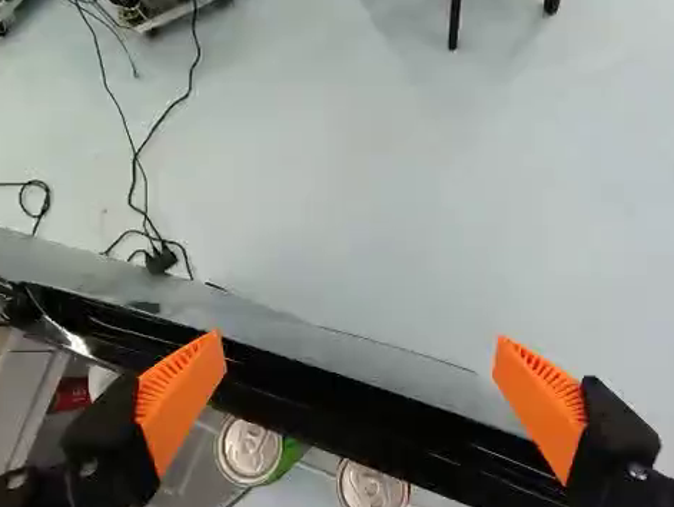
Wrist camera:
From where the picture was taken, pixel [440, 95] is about 44 in away.
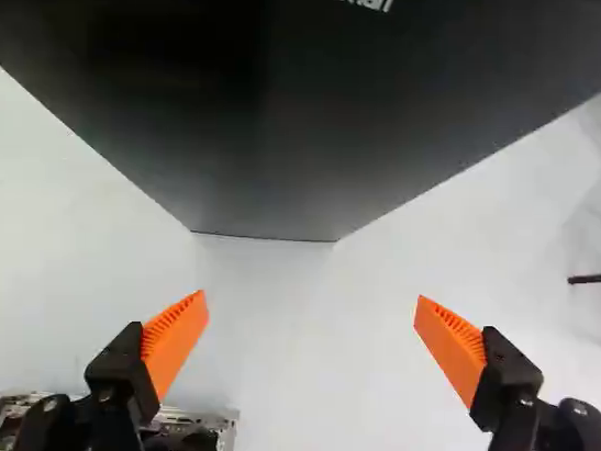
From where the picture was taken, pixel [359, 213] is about 21 in away.
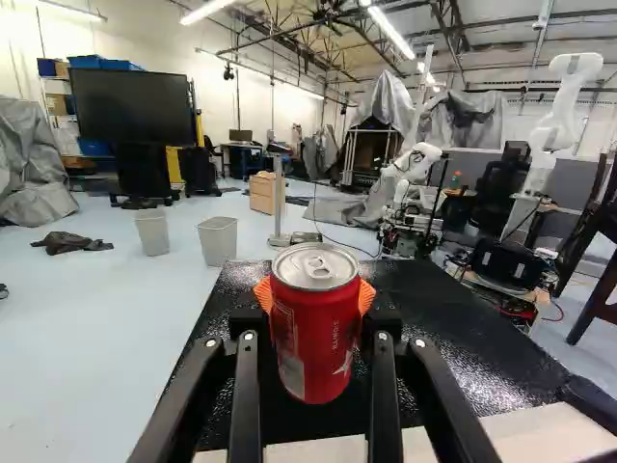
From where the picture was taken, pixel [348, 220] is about 135 in away.
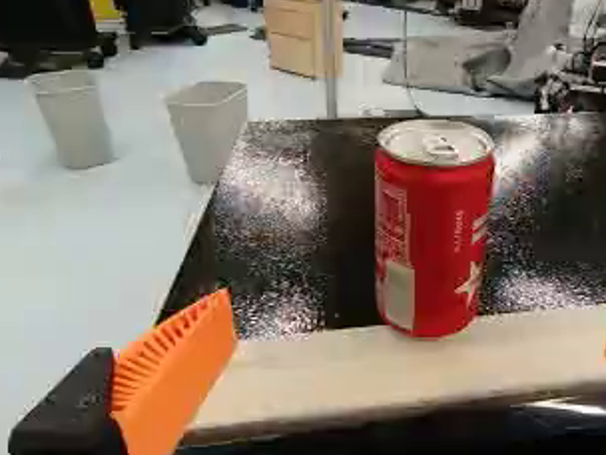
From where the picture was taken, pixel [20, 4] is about 151 in away.
